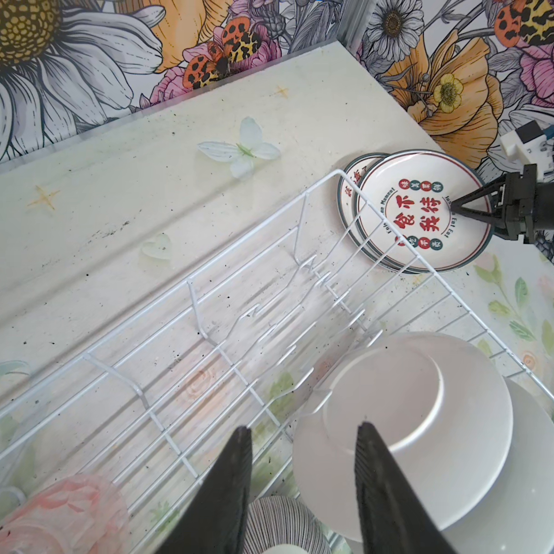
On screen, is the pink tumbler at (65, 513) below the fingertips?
yes

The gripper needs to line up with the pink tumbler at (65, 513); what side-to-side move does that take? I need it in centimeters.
left by 15.8 cm

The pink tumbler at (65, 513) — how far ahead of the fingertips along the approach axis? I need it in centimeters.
5.7 cm

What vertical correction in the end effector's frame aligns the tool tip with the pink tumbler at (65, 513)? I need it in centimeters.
down by 14.2 cm

